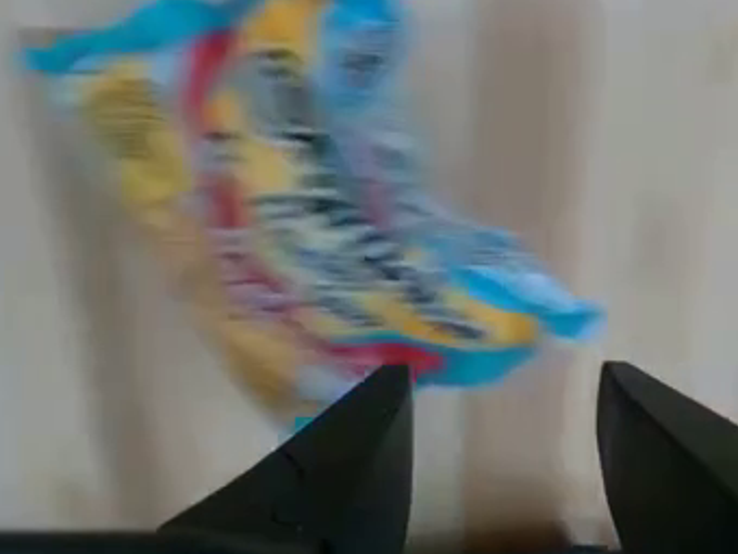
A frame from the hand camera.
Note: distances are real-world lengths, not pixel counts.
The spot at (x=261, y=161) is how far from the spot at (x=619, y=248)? Straight line: 145 millimetres.
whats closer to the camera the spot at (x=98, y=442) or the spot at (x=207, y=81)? It looks like the spot at (x=207, y=81) is nearer.
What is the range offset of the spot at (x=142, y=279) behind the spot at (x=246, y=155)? I'd say 90 millimetres.
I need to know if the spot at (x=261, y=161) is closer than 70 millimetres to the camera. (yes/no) No
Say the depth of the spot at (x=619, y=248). I'd estimate 242 millimetres.
